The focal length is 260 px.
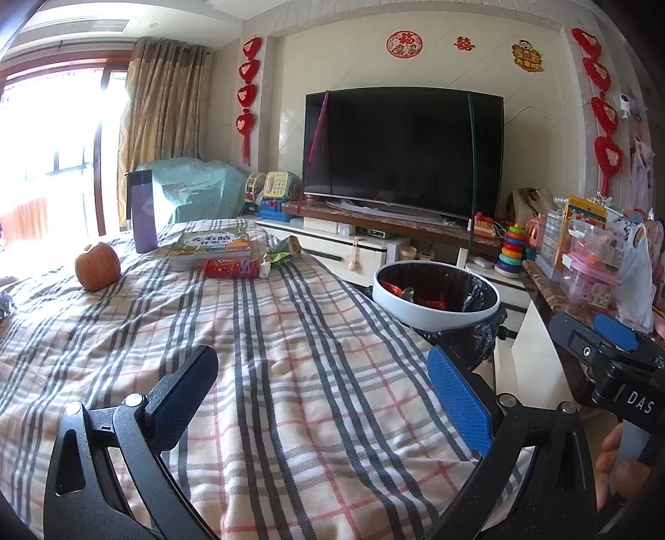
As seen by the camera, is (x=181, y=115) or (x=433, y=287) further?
(x=181, y=115)

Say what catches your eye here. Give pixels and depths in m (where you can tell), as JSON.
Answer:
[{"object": "checked tablecloth", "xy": [269, 353], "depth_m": 0.245}, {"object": "red wrapper tube", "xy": [231, 267], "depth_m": 0.394}, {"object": "crumpled green wrapper", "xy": [284, 250]}, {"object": "white-rimmed trash bin", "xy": [432, 317], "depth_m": 0.275}, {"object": "TV", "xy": [403, 149], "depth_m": 1.225}, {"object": "apple", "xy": [97, 266]}]

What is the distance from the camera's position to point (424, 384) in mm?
203

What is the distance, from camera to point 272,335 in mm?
271

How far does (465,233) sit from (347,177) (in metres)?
0.770

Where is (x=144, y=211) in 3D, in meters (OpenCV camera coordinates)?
(-0.405, -0.144, 0.479)

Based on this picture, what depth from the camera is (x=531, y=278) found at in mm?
608

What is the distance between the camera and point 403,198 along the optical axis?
1.329m

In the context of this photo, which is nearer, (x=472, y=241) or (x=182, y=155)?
(x=472, y=241)

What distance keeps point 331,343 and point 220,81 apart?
2967mm

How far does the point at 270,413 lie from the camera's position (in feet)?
0.570

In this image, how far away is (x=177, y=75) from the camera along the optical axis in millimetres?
1722

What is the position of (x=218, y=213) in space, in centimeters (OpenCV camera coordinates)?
(-75.0, -44.1, 175.4)

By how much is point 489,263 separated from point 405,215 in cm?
50.8

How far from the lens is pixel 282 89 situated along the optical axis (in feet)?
5.593

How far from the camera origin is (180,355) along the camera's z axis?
0.710 feet

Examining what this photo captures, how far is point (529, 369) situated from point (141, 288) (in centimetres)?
100.1

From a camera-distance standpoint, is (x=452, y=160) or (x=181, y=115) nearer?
(x=452, y=160)
